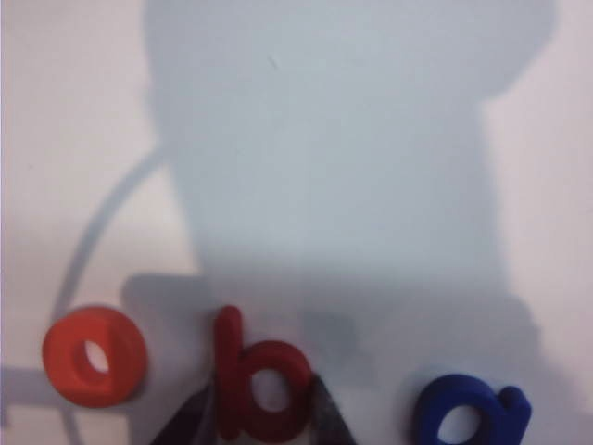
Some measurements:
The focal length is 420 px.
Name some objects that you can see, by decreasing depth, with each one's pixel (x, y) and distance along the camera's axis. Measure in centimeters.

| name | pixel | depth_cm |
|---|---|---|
| red plastic letter | [68, 368] | 9.9 |
| red plastic letter | [237, 411] | 9.3 |
| blue plastic letter | [505, 417] | 9.2 |

